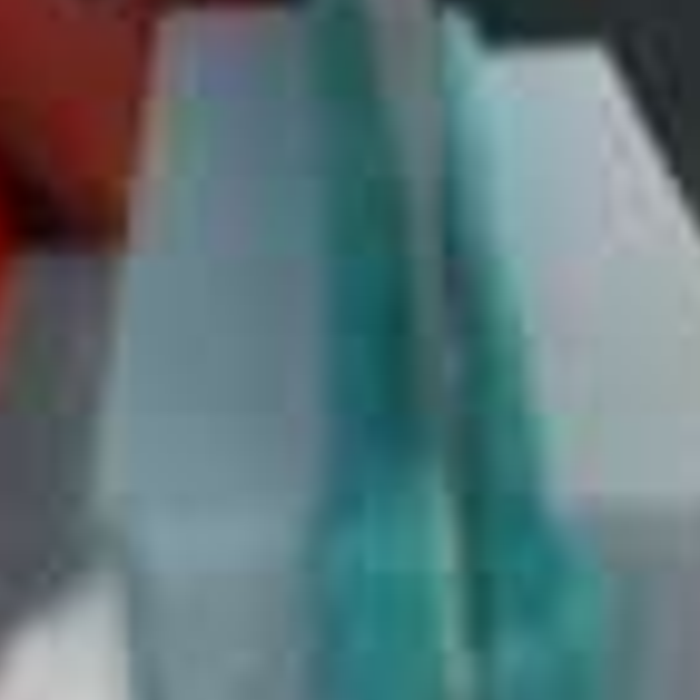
- Depth to the point at <399, 576>, please. A rough figure will do.
- 5 cm.
- How far is the point at <626, 280> away from the point at <162, 123>? A rough figure will do.
- 3 cm.
- From the camera's point of view, is the point at <231, 566> more than 2.3 cm away? (yes/no)
- Yes.
- distance the point at <142, 320> and the point at <399, 576>
A rough figure will do.
- 2 cm.
- Give me the range from the camera to the point at <142, 320>. A rough figure will do.
- 6 cm.
- Could you estimate how far the point at <635, 350> is from the camera? A rough figure will do.
- 6 cm.
- Please report the distance between the lens and the point at <162, 123>. A rough figure will do.
- 8 cm.
- What's the z-distance of the point at <695, 320> from the camera? A rough figure will do.
- 6 cm.
